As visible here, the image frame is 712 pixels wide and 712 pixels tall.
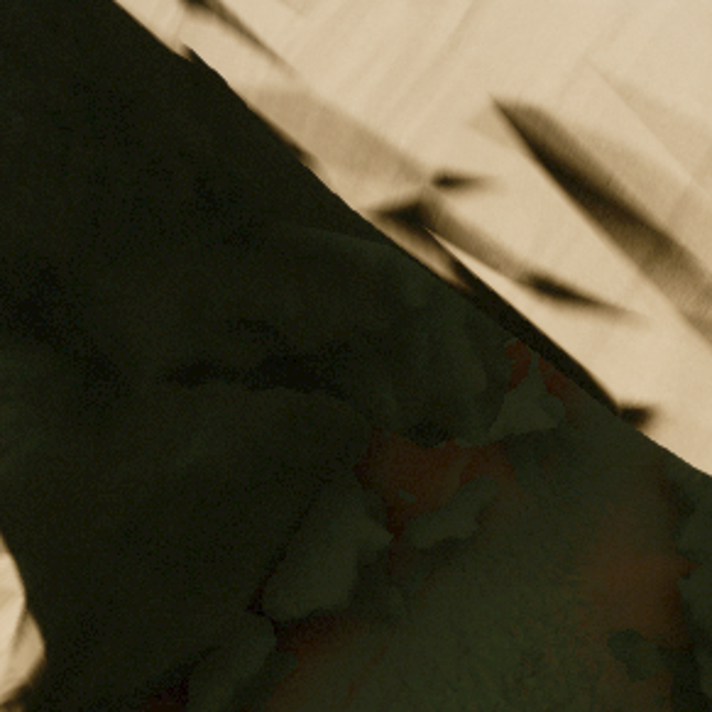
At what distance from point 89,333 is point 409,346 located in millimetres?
5482

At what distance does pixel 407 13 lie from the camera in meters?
8.26

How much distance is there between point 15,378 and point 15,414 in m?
0.72

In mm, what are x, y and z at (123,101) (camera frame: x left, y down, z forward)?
(3603, -3937, 11559)

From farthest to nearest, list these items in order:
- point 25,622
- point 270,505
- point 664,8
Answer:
1. point 270,505
2. point 25,622
3. point 664,8

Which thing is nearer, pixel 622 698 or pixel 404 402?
pixel 404 402

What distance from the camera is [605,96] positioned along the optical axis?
7456 mm

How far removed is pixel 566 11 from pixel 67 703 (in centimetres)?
1212

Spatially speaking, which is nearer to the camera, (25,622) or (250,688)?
(25,622)

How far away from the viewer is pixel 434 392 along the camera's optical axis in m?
13.5

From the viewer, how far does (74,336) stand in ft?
43.8

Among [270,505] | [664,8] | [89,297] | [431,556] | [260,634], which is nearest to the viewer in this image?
[664,8]

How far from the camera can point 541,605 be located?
22163mm

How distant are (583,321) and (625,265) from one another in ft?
2.08

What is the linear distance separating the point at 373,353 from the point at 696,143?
6884 millimetres

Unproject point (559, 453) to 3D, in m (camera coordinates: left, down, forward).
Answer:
(-6.11, 3.10, 26.98)

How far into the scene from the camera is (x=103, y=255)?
13.3 metres

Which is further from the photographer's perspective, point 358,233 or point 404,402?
point 404,402

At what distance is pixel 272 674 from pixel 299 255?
9.78 metres

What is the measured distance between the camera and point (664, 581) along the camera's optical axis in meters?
22.9

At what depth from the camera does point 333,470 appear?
62.5 ft

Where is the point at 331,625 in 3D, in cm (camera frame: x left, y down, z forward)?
(73, 644, 1912)

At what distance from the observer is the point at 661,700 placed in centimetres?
2041
